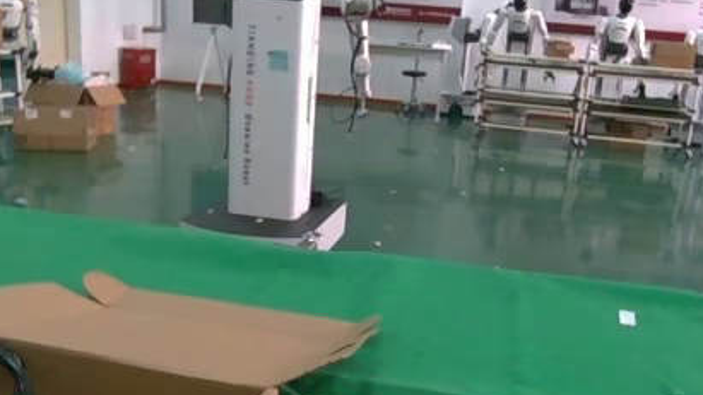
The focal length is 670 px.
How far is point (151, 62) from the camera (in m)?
7.05
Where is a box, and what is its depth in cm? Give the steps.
Position in the image: (65, 118)
Endpoints: (16, 115), (115, 118)
Size in pixels = sqrt((115 - 16)^2 + (118 - 115)^2) = 99 px
True size: about 76.0 cm
Depth = focal length * true size / size in pixels = 670 * 76.0 / 99 = 514.3 cm
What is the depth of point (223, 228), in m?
2.49
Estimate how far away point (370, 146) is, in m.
5.29
